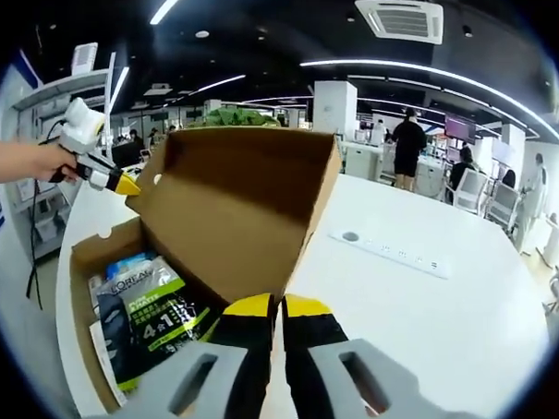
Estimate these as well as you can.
[request] Tell me how far into the scene pixel [400, 205] sits, measured from the camera. Reply in plain English.
[reply] About 61.4 cm.
[request] Estimate the camera's range to the dark pouch seen at [151, 319]. Reply in plain English.
[reply] Close to 13.0 cm.
[request] For this image, determine the depth of the white power strip seen at [392, 250]. Reply in plain English.
[reply] Looks like 36.6 cm.
[request] Say which is nearer to the lens: pixel [282, 205] or the white desk seen at [424, 315]. Reply in plain English.
[reply] The nearer one is pixel [282, 205].
[request] Which would the camera see as farther away: pixel [133, 324] or pixel [423, 113]? Reply in plain English.
[reply] Pixel [423, 113] is deeper.
[request] How much distance separates the camera from pixel [320, 315]? Reply in plain English.
[reply] Close to 8.5 cm.
[request] What's the camera depth reading for pixel [178, 91]? Reply in plain English.
[reply] 473.0 cm.
[request] What's the range from the camera to pixel [335, 215]? Reply in plain English.
[reply] Estimated at 52.3 cm.
